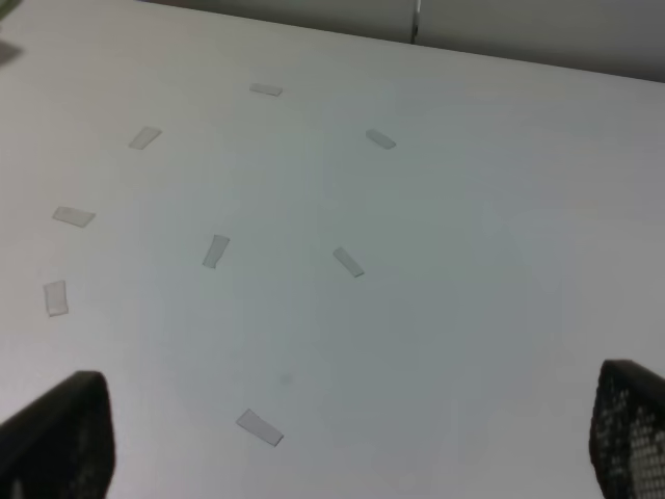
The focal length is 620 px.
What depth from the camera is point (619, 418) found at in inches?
4.42

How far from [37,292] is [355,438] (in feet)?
0.787

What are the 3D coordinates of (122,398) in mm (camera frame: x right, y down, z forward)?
(-126, 87, 381)

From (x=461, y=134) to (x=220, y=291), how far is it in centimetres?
25.8

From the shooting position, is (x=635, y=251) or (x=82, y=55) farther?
(x=82, y=55)

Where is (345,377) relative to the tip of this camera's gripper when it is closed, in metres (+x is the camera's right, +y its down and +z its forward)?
(0.005, 0.047, 0.271)

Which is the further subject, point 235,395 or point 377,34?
point 377,34

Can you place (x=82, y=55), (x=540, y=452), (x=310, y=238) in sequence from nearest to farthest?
(x=540, y=452)
(x=310, y=238)
(x=82, y=55)

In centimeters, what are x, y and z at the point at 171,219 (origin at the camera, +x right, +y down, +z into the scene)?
(-12.1, -2.6, 48.0)

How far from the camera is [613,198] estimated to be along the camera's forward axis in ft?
1.626

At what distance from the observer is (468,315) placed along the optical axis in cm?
42.2

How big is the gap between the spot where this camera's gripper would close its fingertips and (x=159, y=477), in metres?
0.267

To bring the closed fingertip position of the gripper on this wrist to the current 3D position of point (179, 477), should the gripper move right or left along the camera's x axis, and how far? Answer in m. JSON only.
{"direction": "left", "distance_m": 0.088}

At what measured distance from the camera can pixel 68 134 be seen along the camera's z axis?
54.8 cm

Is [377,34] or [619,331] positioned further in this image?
[377,34]

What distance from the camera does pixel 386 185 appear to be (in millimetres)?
507

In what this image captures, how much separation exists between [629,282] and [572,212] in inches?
2.82

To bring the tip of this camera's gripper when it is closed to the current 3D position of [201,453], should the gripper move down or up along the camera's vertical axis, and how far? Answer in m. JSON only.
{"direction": "down", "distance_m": 0.083}

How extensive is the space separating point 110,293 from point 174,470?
0.139m

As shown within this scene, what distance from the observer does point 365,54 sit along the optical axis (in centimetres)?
63.2

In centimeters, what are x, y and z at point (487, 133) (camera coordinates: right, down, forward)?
(13.8, -10.5, 55.0)

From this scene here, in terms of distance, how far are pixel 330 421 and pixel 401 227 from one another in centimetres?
16.8

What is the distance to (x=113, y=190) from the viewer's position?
501 millimetres

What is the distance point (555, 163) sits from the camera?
0.523 meters

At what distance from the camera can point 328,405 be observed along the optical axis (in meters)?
0.378

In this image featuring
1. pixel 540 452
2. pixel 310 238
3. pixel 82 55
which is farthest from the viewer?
pixel 82 55

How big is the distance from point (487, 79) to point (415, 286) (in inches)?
10.52
